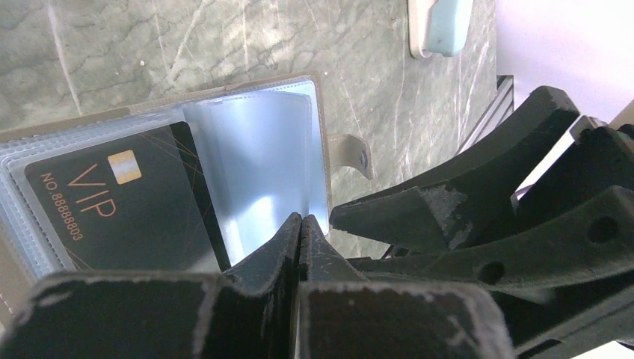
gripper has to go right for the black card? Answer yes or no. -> no
